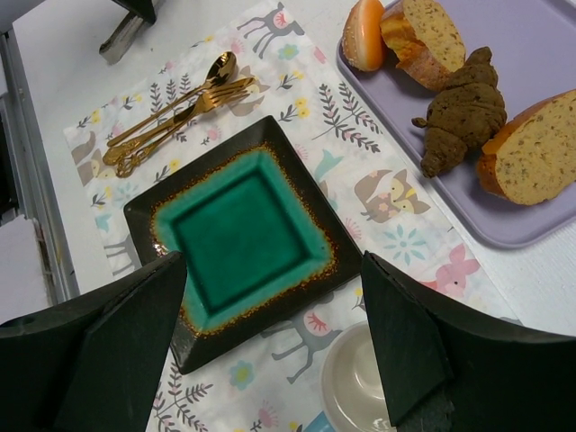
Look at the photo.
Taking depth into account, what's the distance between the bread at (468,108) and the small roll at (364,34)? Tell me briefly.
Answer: roughly 5.5 in
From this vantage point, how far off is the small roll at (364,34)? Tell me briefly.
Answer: Its depth is about 14.4 in.
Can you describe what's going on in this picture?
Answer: A square plate sits on a patterned cloth between two dark gripper fingers, with a gold-coloured spoon and fork beside it. A tray of bread pieces and a croissant-shaped item is at the upper right, and a white round cup or bowl is partly hidden at the bottom.
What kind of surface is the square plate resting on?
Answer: It rests on a light cloth printed with animals, flowers and leafy sprigs, laid over a white surface.
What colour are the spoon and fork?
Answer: Gold
